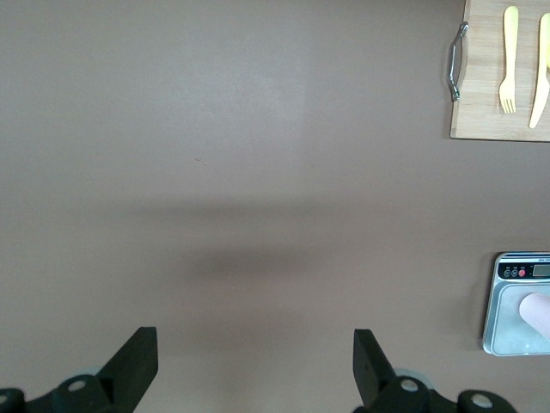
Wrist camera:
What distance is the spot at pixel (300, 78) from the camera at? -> Roughly 51.7 cm.
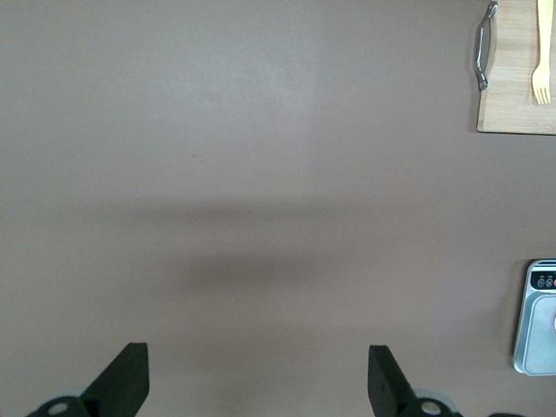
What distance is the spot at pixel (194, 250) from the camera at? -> Roughly 55.3 cm.
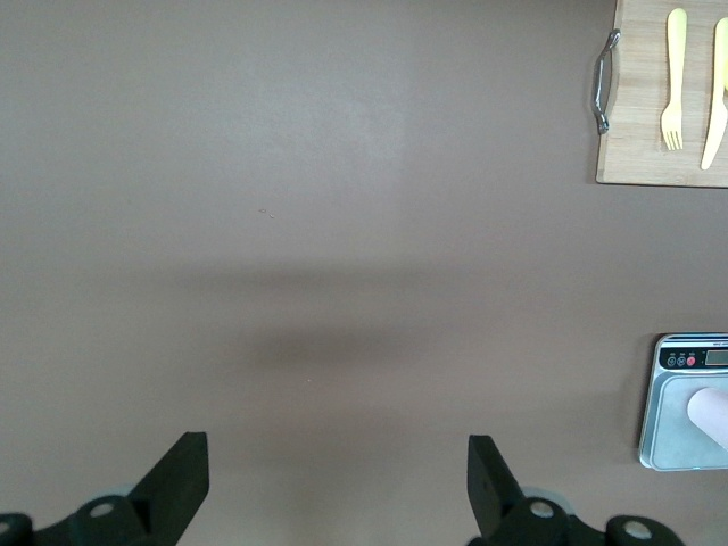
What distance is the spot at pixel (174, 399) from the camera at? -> Roughly 55.9 cm.
